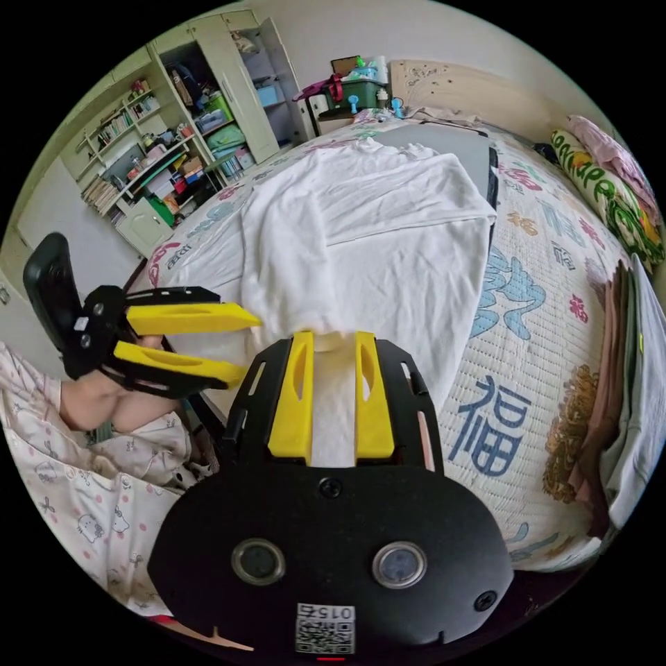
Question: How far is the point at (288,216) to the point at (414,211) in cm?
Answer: 20.3 centimeters

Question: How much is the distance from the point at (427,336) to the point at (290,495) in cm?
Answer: 17.1 centimeters

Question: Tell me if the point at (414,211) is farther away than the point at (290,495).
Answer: yes

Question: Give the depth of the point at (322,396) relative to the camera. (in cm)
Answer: 17.3 centimeters

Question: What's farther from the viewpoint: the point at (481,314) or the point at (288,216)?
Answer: the point at (288,216)

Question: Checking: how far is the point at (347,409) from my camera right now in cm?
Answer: 16.3 centimeters

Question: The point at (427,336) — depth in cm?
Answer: 17.3 centimeters

